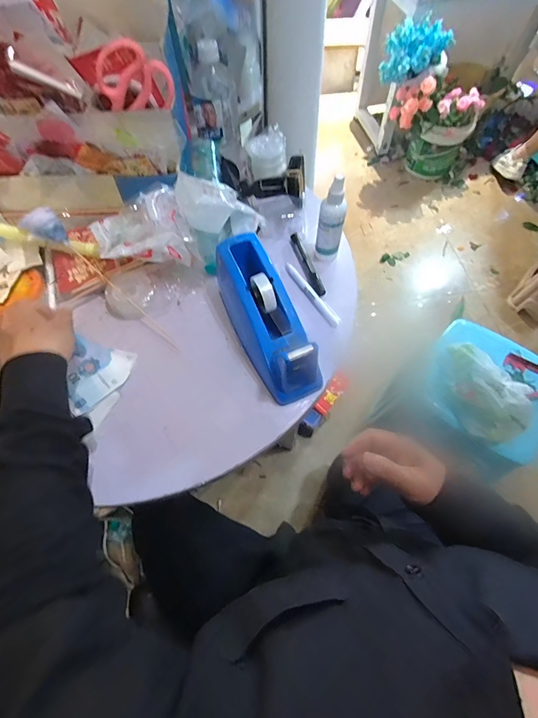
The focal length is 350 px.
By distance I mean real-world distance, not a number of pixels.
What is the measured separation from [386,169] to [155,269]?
1.619m

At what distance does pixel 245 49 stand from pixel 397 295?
0.950 m

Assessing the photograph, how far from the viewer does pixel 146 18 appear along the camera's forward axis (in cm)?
46.0

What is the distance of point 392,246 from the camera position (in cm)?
151.5

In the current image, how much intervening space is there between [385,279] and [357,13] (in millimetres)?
1750

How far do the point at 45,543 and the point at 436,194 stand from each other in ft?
6.328

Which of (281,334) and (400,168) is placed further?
(400,168)

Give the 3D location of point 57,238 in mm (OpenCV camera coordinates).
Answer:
(-306, -173, 507)

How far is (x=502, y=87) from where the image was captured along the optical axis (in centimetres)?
163.9

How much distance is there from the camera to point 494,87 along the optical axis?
1639mm

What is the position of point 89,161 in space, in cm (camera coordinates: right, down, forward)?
(-25.1, -27.6, 49.1)

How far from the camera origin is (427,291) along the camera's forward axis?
142.9 centimetres

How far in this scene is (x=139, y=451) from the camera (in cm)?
43.4

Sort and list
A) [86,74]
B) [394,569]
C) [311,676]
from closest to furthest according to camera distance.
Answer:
[311,676], [394,569], [86,74]

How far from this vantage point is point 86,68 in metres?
0.471

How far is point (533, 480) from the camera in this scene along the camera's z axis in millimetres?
1078

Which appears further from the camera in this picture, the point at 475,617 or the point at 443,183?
the point at 443,183

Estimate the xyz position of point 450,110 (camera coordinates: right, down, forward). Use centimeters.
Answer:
(71.9, -98.2, 138.9)

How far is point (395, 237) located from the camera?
5.014 ft

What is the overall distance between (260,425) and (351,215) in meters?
1.385

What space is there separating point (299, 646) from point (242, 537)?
1.410ft

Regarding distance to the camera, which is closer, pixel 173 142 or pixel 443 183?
pixel 173 142

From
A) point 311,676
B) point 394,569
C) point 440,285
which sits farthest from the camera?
point 440,285
